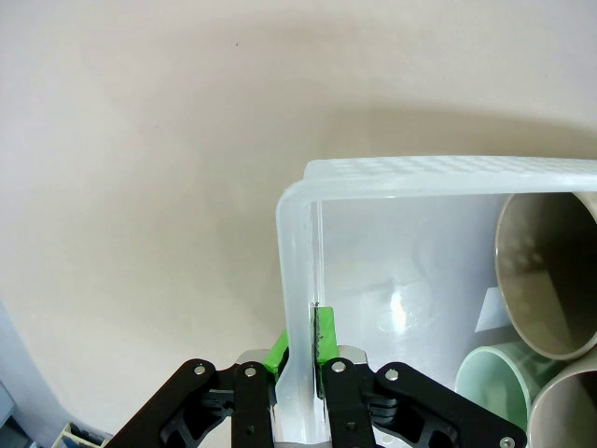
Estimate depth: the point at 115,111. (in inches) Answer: ~7.4 in
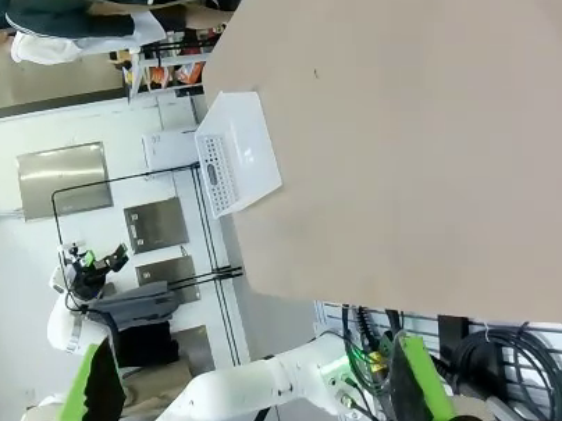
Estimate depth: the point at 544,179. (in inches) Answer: ~16.1 in
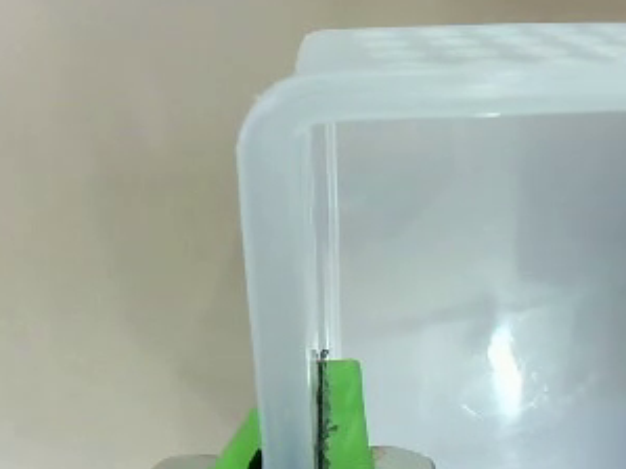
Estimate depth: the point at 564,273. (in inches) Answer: ~7.6 in
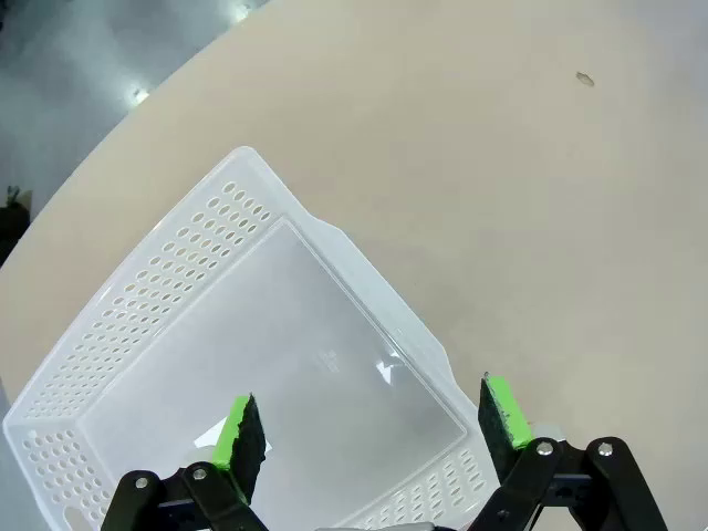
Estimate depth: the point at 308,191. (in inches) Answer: ~10.3 in
